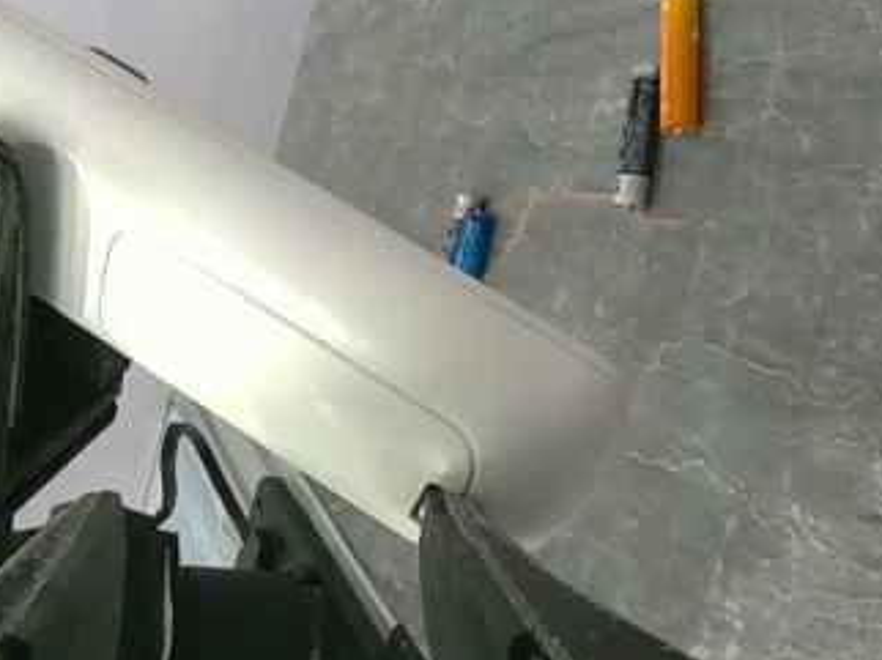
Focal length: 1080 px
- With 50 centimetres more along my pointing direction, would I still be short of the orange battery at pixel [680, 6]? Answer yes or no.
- no
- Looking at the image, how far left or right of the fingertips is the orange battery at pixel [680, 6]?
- right by 0.117 metres
